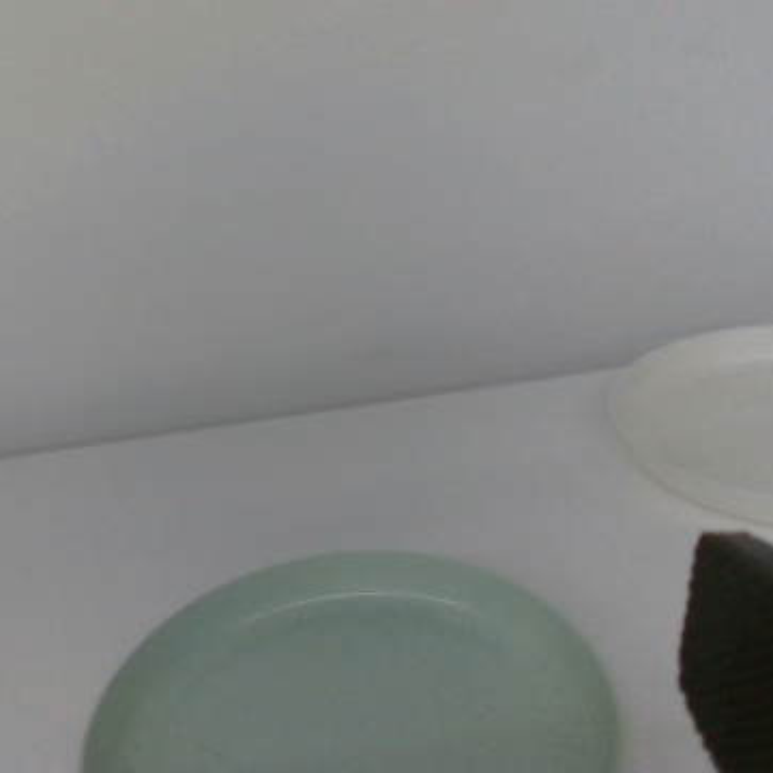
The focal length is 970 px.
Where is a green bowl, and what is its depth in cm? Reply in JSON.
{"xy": [357, 664], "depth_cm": 39.4}
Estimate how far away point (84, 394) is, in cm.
63.8
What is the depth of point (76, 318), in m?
0.612
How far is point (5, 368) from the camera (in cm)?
62.6
